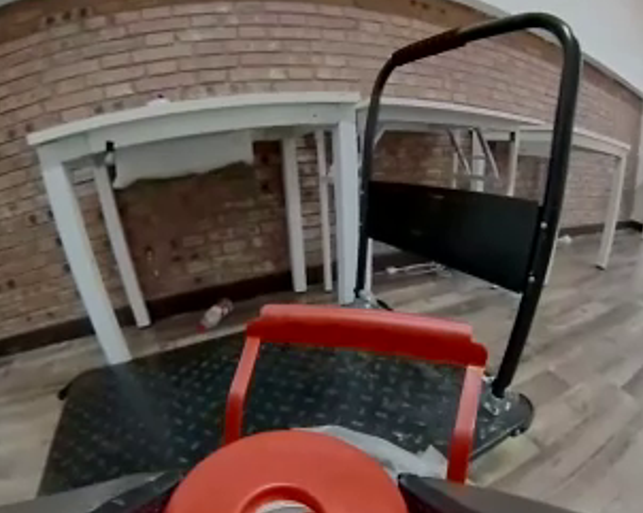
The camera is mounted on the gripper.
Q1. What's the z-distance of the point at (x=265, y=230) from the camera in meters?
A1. Approx. 1.44 m

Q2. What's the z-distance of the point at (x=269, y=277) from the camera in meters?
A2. Approx. 1.50 m

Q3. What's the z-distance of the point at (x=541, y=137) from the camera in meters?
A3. Approx. 1.47 m

